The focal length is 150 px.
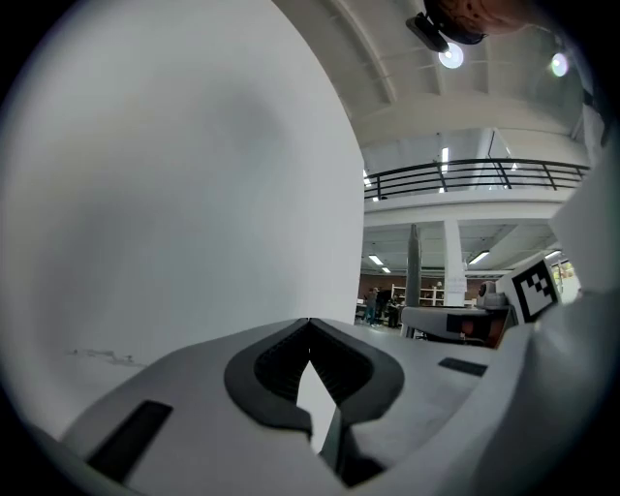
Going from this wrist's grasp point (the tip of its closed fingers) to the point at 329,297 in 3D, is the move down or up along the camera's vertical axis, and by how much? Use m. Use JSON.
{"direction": "down", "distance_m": 0.111}

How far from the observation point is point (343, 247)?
543mm

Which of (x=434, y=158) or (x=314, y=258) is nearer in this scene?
(x=314, y=258)

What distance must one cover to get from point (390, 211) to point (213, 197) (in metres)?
2.707

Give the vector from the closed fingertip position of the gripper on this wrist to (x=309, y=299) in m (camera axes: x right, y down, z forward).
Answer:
(-0.007, 0.085, 0.263)

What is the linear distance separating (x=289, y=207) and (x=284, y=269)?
0.138 meters

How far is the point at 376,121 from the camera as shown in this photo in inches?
127.03

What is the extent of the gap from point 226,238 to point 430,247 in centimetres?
460.4

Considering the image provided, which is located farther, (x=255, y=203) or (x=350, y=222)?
(x=350, y=222)

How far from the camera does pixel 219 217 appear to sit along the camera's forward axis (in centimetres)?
20.2

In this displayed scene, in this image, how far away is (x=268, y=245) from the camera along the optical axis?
276mm

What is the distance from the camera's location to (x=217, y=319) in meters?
0.191

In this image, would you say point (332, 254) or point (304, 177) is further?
point (332, 254)

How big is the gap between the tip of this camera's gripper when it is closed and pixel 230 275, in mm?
169

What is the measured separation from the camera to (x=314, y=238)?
0.395 metres

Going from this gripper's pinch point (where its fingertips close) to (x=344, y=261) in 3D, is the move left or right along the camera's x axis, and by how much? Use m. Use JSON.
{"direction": "right", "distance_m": 0.127}

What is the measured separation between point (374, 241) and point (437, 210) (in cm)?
198.2

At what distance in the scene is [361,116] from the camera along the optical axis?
3560 mm

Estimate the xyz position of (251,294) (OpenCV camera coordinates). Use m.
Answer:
(-0.102, 0.085, 0.243)

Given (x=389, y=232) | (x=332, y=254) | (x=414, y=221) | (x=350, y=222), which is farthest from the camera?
(x=389, y=232)

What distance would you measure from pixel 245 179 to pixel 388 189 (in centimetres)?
331.6

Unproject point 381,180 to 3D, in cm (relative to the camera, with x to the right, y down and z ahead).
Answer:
(159.4, -148.0, 288.5)

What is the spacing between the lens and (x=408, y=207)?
2.143 m

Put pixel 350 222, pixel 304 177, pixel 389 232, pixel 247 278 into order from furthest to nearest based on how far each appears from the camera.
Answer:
1. pixel 389 232
2. pixel 350 222
3. pixel 304 177
4. pixel 247 278

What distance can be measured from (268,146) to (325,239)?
288mm

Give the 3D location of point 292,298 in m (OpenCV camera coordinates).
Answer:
(-0.039, 0.118, 0.322)

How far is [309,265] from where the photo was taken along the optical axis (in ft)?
1.232
